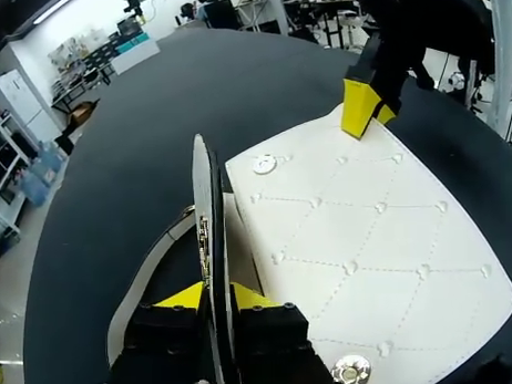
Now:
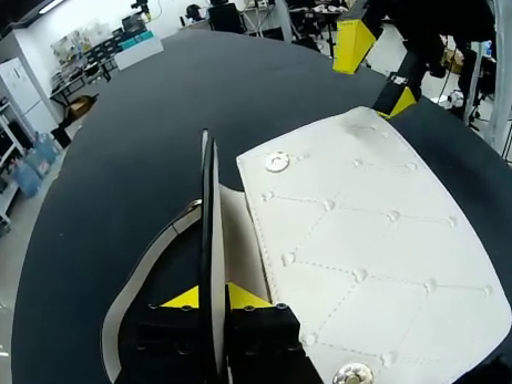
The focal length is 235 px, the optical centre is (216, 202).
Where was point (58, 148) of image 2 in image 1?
[62, 156]
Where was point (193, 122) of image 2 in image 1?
[192, 123]
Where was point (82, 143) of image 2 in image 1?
[83, 151]
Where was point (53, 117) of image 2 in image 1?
[56, 125]
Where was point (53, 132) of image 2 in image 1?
[57, 140]
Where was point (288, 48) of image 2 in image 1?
[284, 41]
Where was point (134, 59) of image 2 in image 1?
[131, 62]
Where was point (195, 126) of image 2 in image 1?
[193, 128]
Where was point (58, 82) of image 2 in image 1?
[58, 90]
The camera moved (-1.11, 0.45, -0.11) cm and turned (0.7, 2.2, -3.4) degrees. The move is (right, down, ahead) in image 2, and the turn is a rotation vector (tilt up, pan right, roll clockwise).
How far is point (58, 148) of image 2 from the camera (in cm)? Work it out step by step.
In image 1: (62, 156)
Lens distortion: too large to triangulate
Estimated depth ≈ 309.4 cm
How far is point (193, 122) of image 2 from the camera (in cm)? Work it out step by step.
In image 1: (192, 123)
Lens distortion: small
Without the rotation = (192, 123) rotated by (-0.7, -2.2, 3.4) degrees = (188, 124)
Parallax in x = 188 - 193 = -5 px, too small to triangulate
Estimated depth ≈ 36.5 cm
